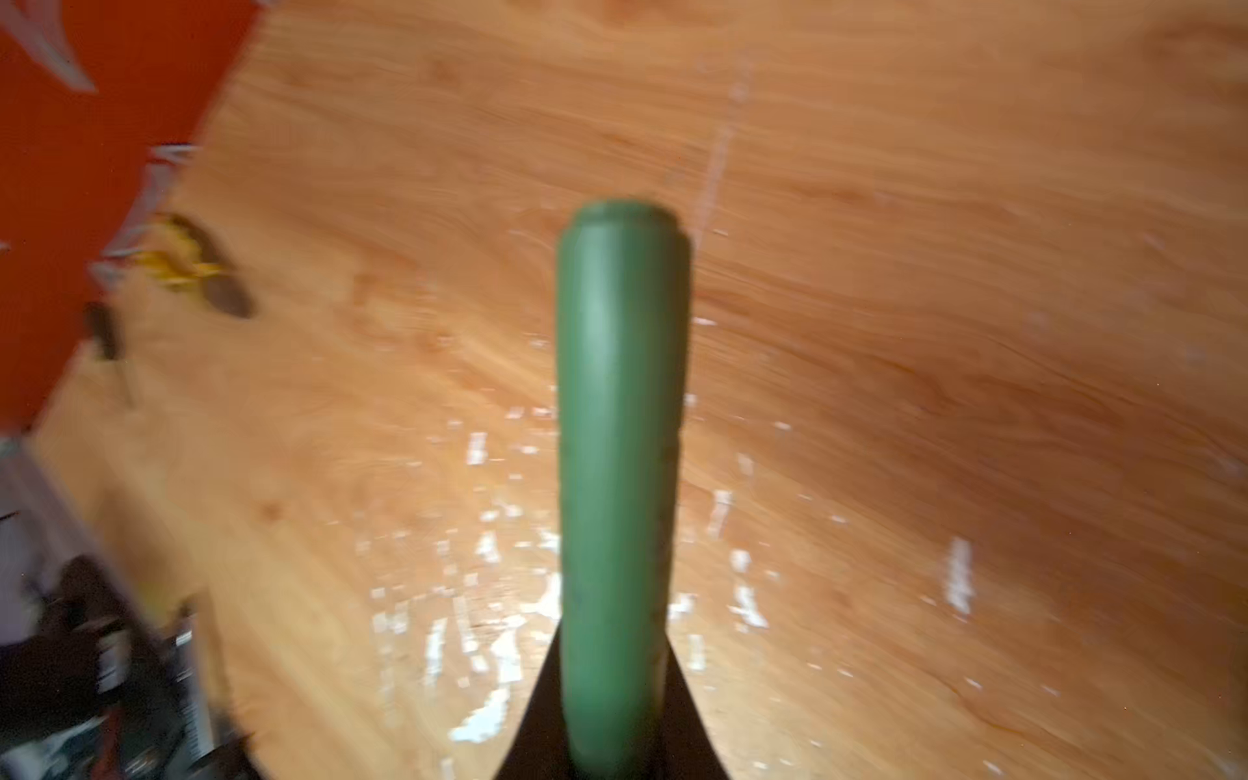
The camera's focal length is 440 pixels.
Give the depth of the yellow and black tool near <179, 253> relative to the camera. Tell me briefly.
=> 42.8 centimeters from the camera.
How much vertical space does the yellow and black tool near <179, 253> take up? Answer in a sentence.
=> It stands 1.6 centimeters high.
